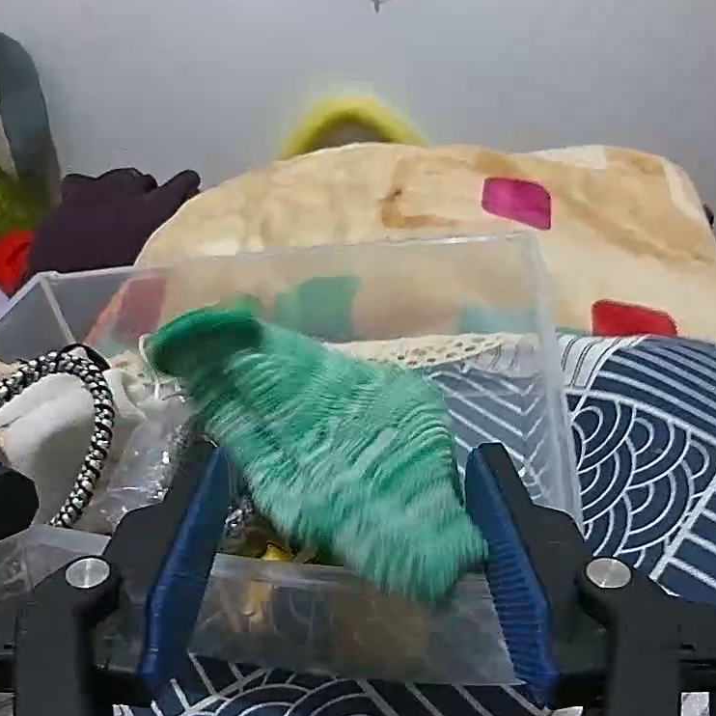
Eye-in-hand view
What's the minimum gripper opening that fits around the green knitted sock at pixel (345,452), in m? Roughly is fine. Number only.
0.05

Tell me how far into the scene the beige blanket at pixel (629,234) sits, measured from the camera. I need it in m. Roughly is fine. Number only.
0.63

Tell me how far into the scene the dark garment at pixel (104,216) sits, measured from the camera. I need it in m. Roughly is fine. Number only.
0.79

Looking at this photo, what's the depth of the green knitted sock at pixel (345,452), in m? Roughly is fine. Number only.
0.13

